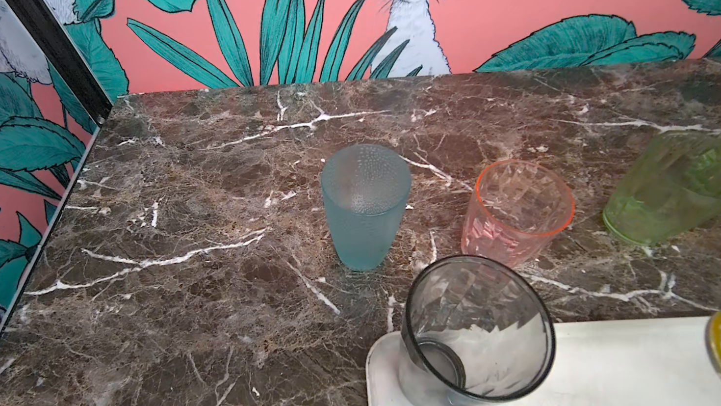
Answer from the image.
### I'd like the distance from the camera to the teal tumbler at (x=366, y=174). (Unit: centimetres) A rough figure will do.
Around 30 cm.

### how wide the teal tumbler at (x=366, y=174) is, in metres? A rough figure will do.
Around 0.07 m.

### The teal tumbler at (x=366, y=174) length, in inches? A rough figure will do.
Around 5 in.

